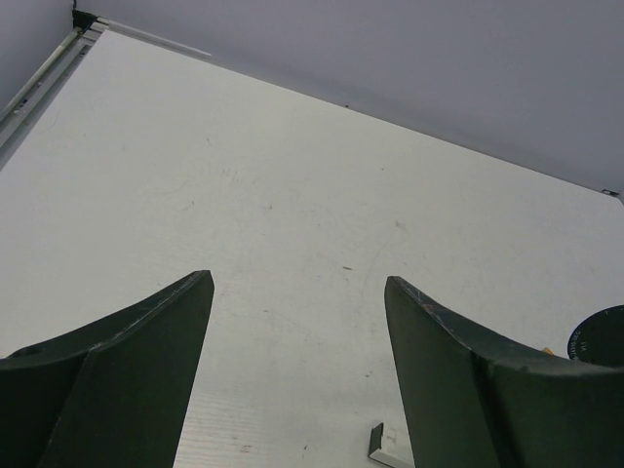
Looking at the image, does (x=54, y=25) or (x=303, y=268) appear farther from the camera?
(x=54, y=25)

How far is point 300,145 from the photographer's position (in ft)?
1.915

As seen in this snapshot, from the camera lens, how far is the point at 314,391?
369 millimetres

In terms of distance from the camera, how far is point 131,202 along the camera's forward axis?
42.5 cm

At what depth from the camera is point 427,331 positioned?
0.095 m

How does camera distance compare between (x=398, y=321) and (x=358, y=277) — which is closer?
(x=398, y=321)

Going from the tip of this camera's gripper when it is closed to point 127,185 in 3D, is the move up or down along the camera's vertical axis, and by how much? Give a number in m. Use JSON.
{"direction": "up", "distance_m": 0.077}

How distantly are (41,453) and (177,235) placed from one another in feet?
1.225

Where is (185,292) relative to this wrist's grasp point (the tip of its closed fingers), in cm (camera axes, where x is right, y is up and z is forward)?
(-3.4, 0.0, -2.9)

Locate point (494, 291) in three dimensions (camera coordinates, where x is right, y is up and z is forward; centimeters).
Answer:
(26.2, -7.5, 54.1)

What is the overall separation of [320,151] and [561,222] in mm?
484

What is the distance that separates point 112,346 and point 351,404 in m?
0.338

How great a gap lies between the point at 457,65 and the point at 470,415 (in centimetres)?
72.0

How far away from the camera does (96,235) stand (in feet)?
1.269

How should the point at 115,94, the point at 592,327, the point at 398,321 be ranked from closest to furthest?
the point at 398,321 → the point at 592,327 → the point at 115,94

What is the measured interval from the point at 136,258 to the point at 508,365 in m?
0.384

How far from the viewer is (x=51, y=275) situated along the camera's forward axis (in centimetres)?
34.9

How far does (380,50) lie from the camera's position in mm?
646

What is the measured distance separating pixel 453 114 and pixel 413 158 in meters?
0.160

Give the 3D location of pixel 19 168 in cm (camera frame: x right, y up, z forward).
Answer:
(-30.9, 7.5, 40.2)

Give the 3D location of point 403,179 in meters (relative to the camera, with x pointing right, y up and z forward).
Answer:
(0.151, 0.095, 0.622)

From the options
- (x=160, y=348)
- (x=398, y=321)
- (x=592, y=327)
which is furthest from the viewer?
(x=592, y=327)

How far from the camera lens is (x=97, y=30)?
1.971ft

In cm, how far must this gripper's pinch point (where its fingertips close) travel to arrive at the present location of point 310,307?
28.1

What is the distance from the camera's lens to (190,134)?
52.0 cm

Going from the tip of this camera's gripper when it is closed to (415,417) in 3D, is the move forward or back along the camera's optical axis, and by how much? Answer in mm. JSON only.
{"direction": "back", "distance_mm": 45}

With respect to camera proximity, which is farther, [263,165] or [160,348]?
[263,165]
